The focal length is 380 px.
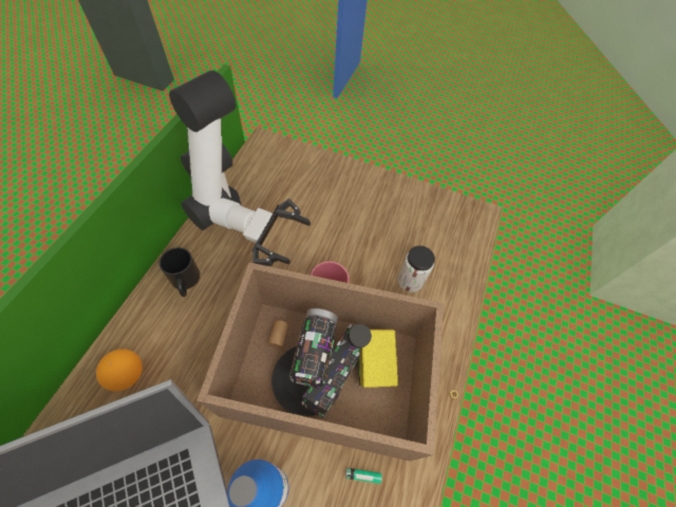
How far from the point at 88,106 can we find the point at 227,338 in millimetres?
2300

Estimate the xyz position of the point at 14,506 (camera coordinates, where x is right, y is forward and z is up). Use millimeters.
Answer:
(-541, 643, -423)

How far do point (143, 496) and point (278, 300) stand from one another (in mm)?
421

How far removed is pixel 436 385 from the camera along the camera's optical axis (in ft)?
2.119

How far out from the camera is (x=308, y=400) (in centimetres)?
69.6

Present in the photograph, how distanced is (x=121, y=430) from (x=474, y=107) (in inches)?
100.62

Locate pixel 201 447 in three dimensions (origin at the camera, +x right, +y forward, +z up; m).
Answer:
(-0.255, 0.717, -0.361)

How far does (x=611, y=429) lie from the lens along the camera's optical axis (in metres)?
1.510

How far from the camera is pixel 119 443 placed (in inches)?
25.01

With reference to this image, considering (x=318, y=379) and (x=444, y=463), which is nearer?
(x=318, y=379)

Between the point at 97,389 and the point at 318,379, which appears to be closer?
the point at 318,379

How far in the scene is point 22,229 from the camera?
5.957ft

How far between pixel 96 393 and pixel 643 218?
79.00 inches

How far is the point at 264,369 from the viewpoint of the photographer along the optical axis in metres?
0.806

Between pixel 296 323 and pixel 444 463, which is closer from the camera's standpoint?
pixel 444 463

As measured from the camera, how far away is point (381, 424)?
2.508 feet

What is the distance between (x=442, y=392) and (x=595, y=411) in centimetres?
114.9

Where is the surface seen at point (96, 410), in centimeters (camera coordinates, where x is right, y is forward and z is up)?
(-34.2, 54.4, -22.2)

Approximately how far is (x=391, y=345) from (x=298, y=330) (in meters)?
0.212

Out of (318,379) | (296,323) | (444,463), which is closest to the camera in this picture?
(318,379)

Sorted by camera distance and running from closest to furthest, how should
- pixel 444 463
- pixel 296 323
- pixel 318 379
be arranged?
pixel 318 379 < pixel 444 463 < pixel 296 323

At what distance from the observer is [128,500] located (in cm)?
66.7

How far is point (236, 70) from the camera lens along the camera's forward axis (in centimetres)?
253.5
